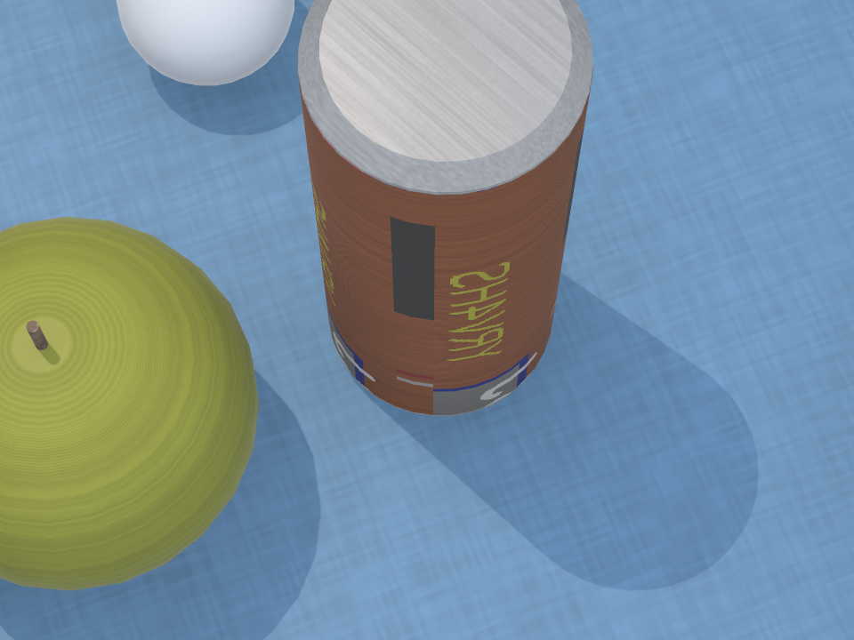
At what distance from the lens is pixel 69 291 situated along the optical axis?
16.33 inches

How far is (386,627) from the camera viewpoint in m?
0.46

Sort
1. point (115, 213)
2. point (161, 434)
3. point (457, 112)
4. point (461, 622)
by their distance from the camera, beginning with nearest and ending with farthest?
point (457, 112), point (161, 434), point (461, 622), point (115, 213)

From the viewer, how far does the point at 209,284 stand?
1.436 feet

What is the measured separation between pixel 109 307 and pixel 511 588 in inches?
4.61

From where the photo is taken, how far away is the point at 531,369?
478 mm

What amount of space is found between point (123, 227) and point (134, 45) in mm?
69

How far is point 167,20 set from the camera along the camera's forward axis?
0.48 m

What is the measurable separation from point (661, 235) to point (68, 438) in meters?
0.16

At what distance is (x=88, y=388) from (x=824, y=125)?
203 millimetres

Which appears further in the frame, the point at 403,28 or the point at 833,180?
the point at 833,180

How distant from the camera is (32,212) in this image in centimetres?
50.0

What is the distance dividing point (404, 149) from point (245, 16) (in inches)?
5.29

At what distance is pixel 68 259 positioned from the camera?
0.42 metres

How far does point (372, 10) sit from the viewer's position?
36.8 centimetres

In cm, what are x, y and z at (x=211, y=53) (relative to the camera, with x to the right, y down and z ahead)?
(-5.1, -6.3, 48.2)

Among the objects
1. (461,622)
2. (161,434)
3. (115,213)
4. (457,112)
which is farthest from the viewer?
(115,213)

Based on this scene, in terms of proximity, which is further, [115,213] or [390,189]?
[115,213]

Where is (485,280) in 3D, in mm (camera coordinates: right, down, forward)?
(11, -8, 401)

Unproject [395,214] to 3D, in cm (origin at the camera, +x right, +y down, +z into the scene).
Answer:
(-0.6, -1.9, 37.3)

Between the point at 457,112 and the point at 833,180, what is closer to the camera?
the point at 457,112

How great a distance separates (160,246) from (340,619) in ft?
0.31

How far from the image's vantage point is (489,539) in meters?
0.47
